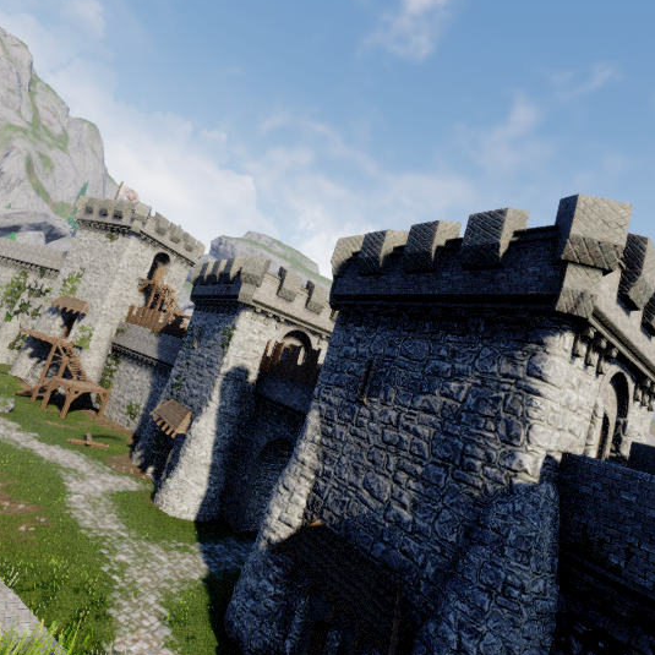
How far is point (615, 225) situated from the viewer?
1016 cm

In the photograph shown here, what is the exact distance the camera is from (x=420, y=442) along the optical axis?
12.8 m

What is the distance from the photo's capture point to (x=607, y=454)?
1417 cm

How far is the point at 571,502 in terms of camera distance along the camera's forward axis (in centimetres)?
1051

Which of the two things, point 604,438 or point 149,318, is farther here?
point 149,318

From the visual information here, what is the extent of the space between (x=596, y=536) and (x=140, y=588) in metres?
16.9

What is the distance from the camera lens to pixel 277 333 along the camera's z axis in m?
28.1

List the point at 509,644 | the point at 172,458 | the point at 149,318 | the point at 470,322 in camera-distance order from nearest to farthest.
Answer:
1. the point at 509,644
2. the point at 470,322
3. the point at 172,458
4. the point at 149,318

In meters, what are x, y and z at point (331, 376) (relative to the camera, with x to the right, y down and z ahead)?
(0.16, 2.16, 17.26)

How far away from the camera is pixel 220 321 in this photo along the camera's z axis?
2860cm

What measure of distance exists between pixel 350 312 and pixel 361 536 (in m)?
8.90

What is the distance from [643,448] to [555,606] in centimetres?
647

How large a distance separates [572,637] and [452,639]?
124 inches

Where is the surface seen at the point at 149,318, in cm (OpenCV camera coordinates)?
(-1943, -94, 4272)

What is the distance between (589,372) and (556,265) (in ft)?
12.0

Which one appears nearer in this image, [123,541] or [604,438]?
[604,438]

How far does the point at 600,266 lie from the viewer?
10.2 m

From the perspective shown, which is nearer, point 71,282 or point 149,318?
point 149,318

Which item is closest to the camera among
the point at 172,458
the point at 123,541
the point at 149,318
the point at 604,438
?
the point at 604,438

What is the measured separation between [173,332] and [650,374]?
121 feet

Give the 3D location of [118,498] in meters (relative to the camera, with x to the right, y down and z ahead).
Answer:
(-12.84, 10.51, 23.95)

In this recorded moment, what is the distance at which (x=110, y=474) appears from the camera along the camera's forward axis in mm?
27399

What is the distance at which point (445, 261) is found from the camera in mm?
13857
